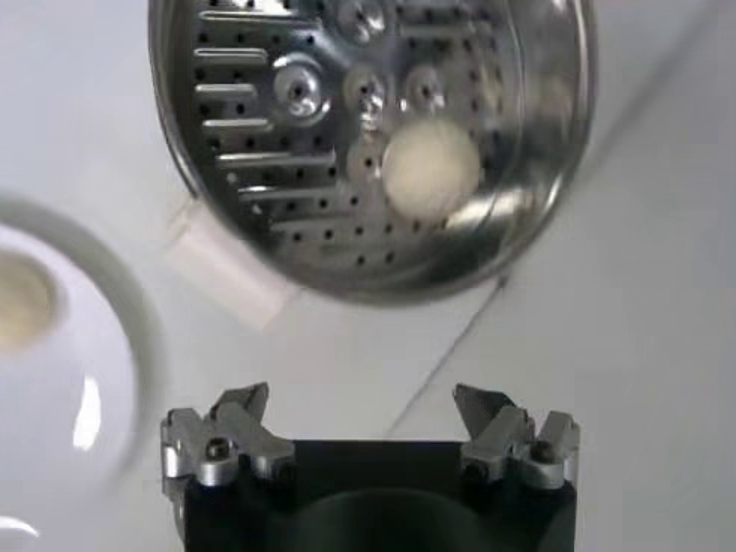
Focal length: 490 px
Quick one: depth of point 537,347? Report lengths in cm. 58.3
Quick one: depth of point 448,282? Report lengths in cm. 34.1
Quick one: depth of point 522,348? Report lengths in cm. 57.8
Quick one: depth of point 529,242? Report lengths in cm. 34.5
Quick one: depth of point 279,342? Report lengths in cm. 50.7
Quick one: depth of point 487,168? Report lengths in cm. 38.5
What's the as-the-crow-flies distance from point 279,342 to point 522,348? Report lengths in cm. 28.0
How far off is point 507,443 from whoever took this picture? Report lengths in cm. 16.1
